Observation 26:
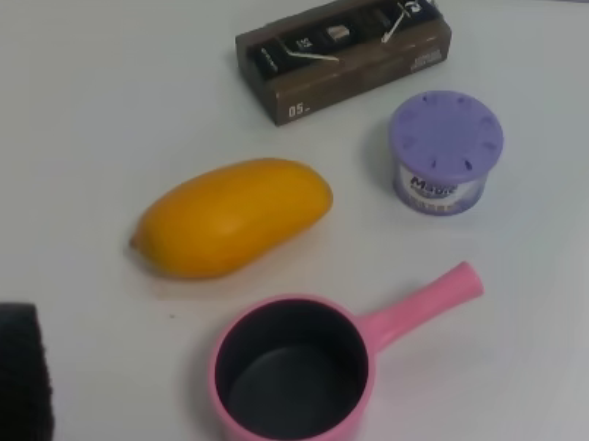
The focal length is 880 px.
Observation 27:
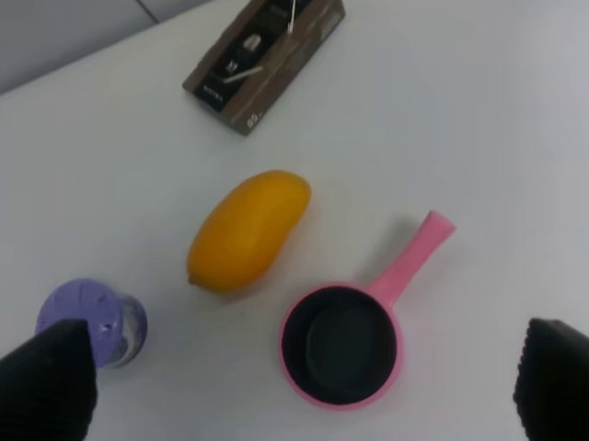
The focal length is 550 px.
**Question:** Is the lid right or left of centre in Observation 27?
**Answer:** Left

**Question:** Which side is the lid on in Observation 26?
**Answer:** Right

